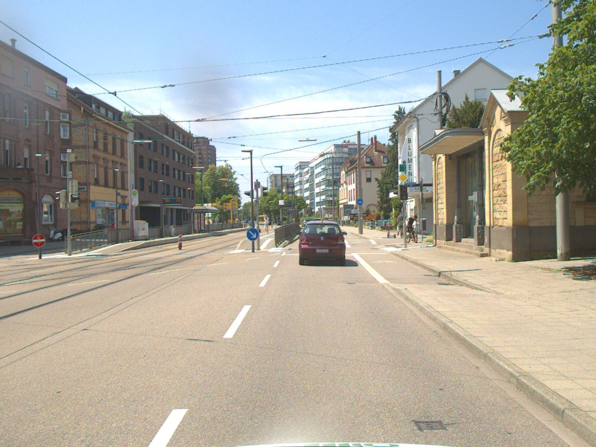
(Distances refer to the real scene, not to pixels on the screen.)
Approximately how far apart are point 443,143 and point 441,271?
9123mm

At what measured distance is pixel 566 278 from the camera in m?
13.0

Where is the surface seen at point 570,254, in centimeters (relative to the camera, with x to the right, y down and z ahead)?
(813, 88, 1765)

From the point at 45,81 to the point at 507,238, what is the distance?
45.6 metres

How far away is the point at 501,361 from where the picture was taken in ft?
20.6

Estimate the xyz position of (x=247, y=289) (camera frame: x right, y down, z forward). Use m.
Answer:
(-1.06, 1.33, 12.68)

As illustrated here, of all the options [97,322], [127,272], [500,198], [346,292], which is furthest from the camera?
[500,198]

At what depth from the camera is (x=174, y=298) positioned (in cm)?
1180

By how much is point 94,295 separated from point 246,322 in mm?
5310

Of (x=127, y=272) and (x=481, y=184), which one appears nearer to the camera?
(x=127, y=272)

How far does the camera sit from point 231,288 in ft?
43.3

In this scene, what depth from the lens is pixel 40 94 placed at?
170 feet

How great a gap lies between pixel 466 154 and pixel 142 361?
22.1 meters

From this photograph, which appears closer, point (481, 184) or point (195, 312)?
point (195, 312)

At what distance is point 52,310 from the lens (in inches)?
425

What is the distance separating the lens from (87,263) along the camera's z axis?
77.9 ft

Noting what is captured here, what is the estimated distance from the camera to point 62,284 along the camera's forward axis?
15.3 m

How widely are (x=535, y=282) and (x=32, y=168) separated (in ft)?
152

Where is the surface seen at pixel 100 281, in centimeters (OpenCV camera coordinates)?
(-518, 145, 1603)

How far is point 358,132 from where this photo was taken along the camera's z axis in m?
56.2

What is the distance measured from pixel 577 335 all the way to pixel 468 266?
10335mm

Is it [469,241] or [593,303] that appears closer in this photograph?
[593,303]

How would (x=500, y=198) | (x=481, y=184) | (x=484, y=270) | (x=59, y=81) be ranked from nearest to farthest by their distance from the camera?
(x=484, y=270) < (x=500, y=198) < (x=481, y=184) < (x=59, y=81)
